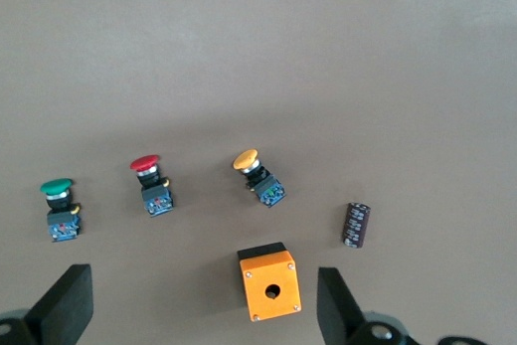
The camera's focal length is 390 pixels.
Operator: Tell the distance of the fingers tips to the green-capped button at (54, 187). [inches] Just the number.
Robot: 16.1
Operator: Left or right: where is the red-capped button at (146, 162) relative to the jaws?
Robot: left
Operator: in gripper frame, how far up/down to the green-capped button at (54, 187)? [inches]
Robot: down: 1.8
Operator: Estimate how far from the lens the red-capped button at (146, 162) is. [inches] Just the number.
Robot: 20.2
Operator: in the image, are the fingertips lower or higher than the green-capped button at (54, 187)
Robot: lower
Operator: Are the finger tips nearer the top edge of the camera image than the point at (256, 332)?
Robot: yes
